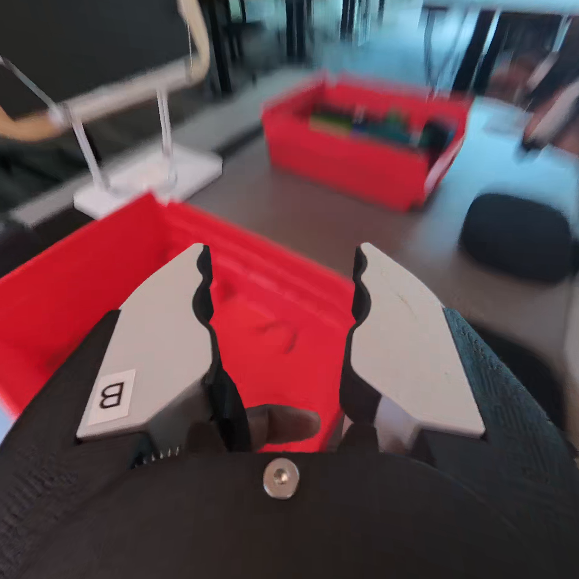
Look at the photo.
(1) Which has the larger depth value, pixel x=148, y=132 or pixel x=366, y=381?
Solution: Pixel x=148, y=132 is the farther one.
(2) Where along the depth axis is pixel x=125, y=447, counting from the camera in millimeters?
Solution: About 59 millimeters.
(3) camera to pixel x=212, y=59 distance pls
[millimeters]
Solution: Around 2911 millimeters.
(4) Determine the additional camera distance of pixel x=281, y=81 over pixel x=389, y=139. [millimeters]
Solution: About 328 millimeters.
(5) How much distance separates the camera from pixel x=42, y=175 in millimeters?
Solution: Somewhere near 1711 millimeters.
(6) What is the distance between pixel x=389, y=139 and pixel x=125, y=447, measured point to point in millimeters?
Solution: About 550 millimeters apart.
